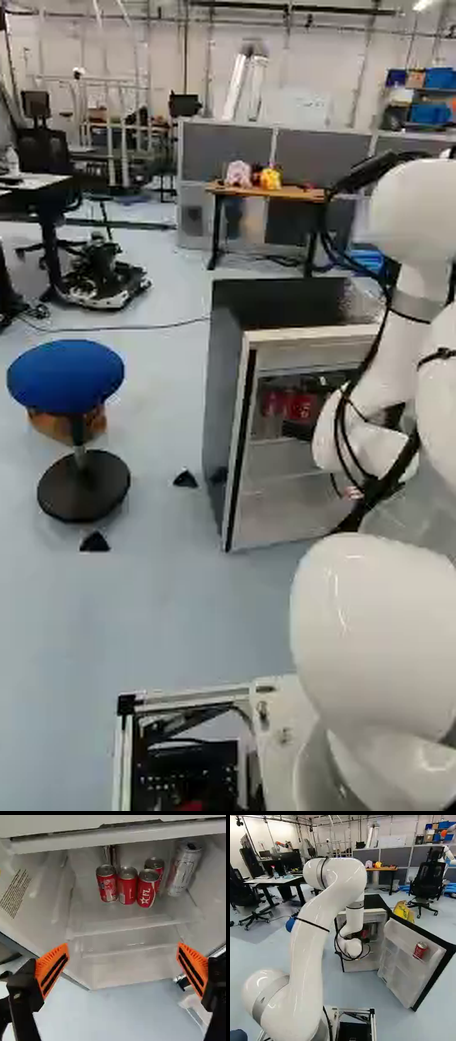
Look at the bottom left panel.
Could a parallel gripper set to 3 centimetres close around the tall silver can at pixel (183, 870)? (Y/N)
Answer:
N
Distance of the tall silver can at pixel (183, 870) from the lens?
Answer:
36.4 centimetres
